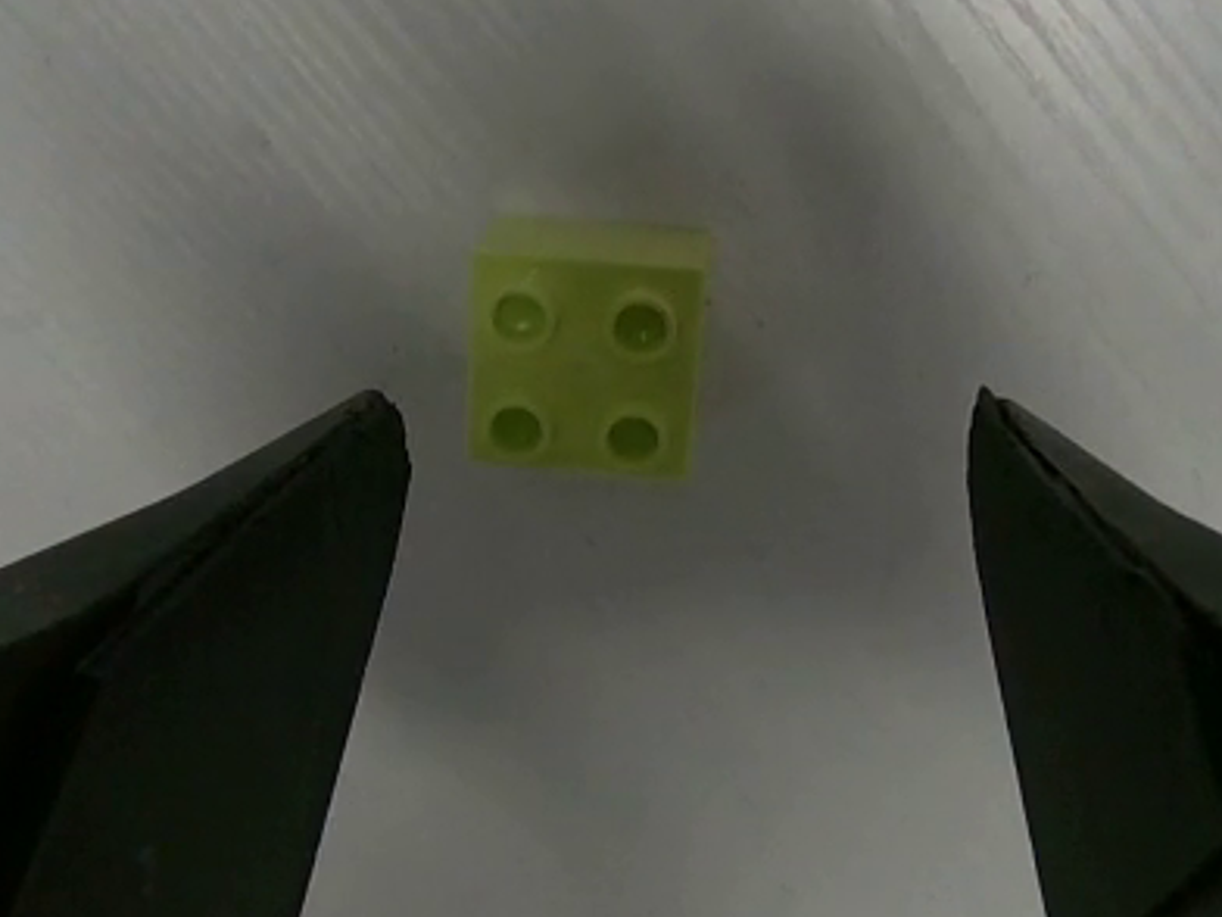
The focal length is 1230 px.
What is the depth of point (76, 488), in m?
0.19
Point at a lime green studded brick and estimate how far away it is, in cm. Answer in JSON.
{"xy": [587, 307], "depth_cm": 16.3}
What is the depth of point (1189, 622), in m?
0.08
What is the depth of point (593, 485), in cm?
19.2
